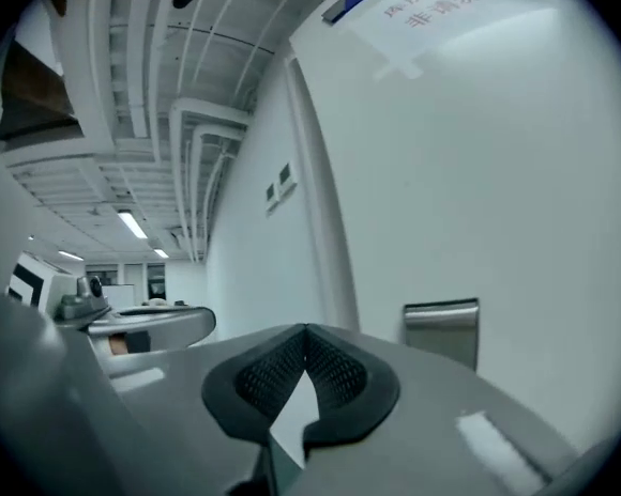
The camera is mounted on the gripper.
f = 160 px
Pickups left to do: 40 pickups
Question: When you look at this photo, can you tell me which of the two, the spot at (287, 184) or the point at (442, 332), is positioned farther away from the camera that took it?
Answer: Seen from the camera, of the spot at (287, 184) and the point at (442, 332) the further one is the spot at (287, 184).

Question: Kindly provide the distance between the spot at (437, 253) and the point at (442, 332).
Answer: distance from the spot at (437, 253) to the point at (442, 332) is roughly 74 mm

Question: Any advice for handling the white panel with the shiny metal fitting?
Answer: Check the red notice first.

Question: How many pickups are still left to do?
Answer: 40 pickups

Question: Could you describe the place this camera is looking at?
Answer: It looks like an indoor workspace with white walls and an exposed white ceiling crossed by pipes and lit by strip lights. A dark gripper with textured inner faces sits in the foreground over a grey surface. On the right is a large white panel with a metallic fitting and some red writing near the top.

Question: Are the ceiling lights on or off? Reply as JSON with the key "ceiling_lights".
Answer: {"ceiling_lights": "on"}

